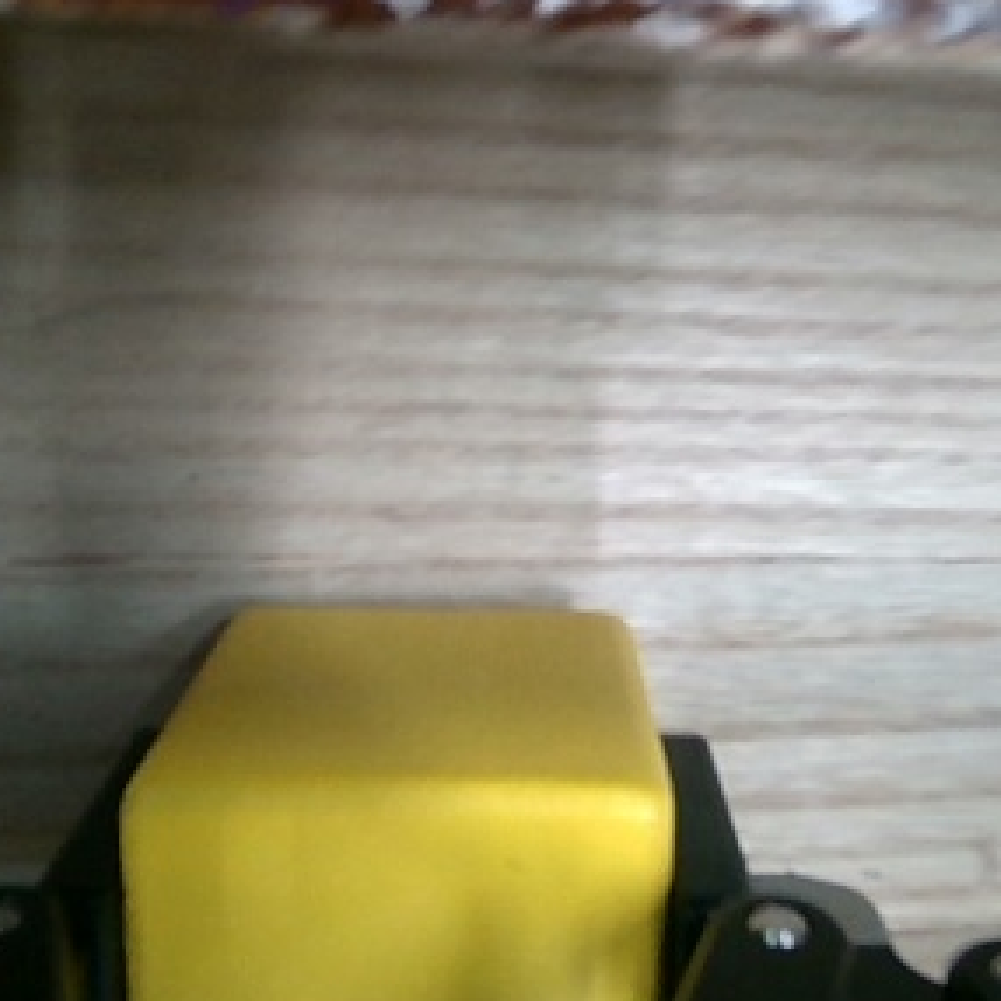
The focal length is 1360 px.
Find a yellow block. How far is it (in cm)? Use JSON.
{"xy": [397, 817], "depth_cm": 12.3}
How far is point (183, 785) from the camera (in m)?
0.123
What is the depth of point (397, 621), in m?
0.165
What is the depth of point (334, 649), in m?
0.156
